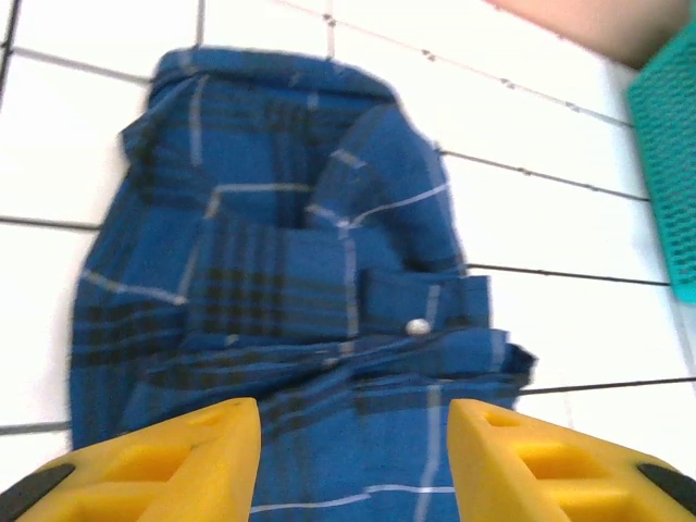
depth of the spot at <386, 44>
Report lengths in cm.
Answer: About 37.2 centimetres.
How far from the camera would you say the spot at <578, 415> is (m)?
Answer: About 0.353 metres.
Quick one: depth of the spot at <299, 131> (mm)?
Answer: About 283 millimetres.
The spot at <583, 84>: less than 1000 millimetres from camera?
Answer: Yes.
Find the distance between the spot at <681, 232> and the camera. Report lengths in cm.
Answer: About 45.5 centimetres.
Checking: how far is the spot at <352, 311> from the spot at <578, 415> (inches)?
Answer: About 9.3 inches.
